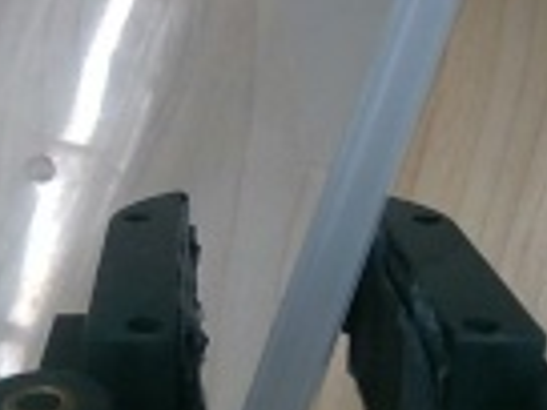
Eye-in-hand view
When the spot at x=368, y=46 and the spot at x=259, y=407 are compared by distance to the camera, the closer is the spot at x=259, y=407.
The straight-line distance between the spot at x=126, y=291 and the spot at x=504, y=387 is 38 millimetres.
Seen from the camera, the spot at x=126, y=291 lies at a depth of 90 millimetres.
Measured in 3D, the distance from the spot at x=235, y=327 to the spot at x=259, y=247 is 17 millimetres.
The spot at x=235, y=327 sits 171 millimetres from the camera.
